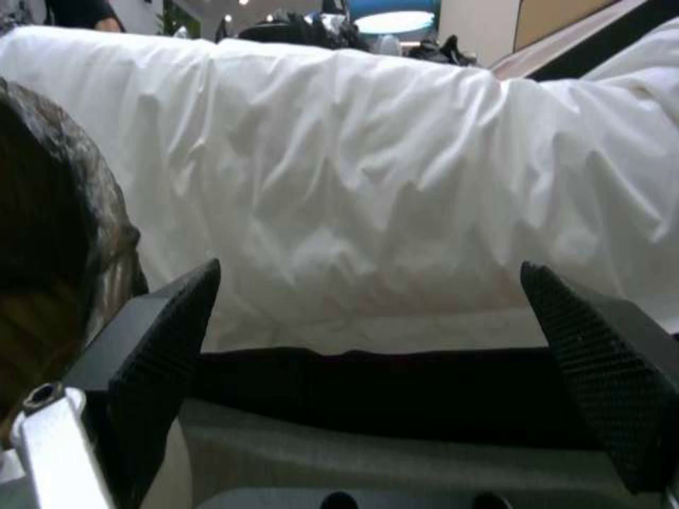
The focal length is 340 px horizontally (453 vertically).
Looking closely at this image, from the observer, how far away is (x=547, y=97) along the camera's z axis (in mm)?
296

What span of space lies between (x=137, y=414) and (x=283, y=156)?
0.268 meters

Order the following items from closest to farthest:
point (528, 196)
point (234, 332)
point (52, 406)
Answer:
point (52, 406)
point (528, 196)
point (234, 332)

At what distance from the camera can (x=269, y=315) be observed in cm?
34.5

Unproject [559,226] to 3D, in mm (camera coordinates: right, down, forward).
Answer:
(171, -17, 273)

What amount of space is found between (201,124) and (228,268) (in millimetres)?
110

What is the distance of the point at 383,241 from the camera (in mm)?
302

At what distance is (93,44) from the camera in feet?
1.154

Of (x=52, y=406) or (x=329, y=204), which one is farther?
(x=329, y=204)

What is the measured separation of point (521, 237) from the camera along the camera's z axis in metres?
0.278

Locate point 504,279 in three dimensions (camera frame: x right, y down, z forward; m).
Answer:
(0.132, 0.015, 0.284)

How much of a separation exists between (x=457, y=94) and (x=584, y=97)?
10.8 centimetres

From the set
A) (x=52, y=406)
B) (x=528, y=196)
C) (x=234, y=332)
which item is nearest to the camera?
(x=52, y=406)

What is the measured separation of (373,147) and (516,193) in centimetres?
12.3

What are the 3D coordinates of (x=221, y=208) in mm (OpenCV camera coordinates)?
(-120, -35, 336)

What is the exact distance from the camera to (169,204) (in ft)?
1.117

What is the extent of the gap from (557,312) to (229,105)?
31.7cm

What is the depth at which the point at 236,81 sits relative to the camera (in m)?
0.339

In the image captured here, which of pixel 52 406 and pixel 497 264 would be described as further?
pixel 497 264

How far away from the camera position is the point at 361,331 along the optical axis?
1.071 ft

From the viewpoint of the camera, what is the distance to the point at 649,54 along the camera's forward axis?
344mm

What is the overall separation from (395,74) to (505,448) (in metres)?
0.309
